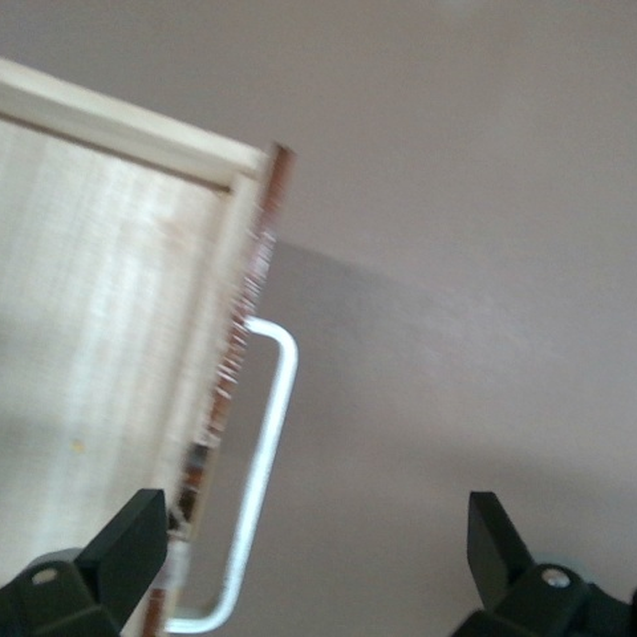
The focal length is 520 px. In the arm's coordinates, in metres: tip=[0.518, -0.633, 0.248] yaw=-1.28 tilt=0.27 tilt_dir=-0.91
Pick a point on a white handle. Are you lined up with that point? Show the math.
White handle: pixel (231, 577)
Where the gripper would land: (256, 405)
Error right in the image ≈ -0.025 m
Error up in the image ≈ -0.072 m
Image right, in the arm's axes = (cos(yaw), sin(yaw)) = (cos(-1.28), sin(-1.28)) = (0.287, -0.958)
Image up, in the arm's axes = (-sin(yaw), cos(yaw)) = (0.958, 0.287)
Move = error right × image right + error up × image up = -0.025 × (0.287, -0.958) + (-0.072) × (0.958, 0.287) = (-0.076, 0.003) m
Target = tip + move = (0.518, -0.633) + (-0.076, 0.003) = (0.442, -0.630) m
Distance to move = √((-0.076)² + 0.003²) = 0.076 m
Lined up (within 0.02 m)? 0.076 ≥ 0.02, so no
